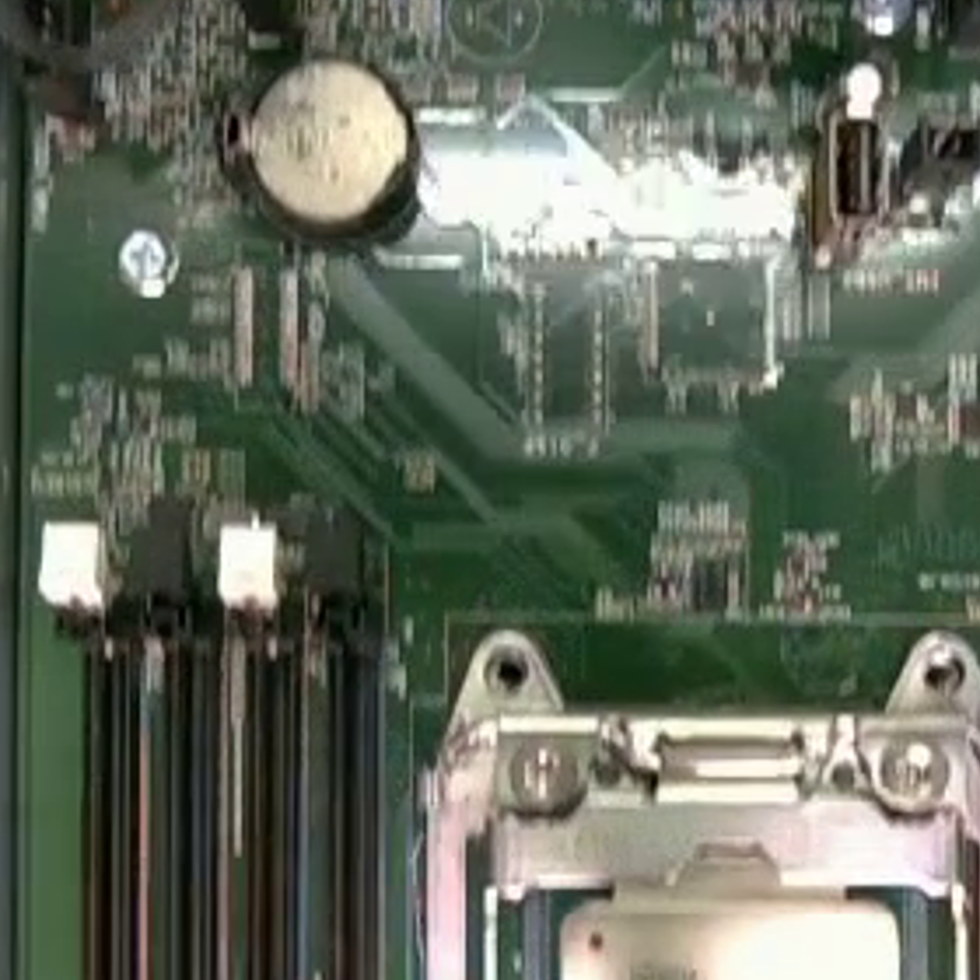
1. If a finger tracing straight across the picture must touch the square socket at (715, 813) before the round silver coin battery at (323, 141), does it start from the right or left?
right
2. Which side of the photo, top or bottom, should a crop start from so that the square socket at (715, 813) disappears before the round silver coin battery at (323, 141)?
bottom
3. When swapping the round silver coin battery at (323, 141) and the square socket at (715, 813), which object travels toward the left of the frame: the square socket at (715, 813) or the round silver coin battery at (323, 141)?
the square socket
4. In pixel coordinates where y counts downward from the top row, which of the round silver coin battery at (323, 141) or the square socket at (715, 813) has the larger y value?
the square socket
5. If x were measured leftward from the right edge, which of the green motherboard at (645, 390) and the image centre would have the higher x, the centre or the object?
the centre
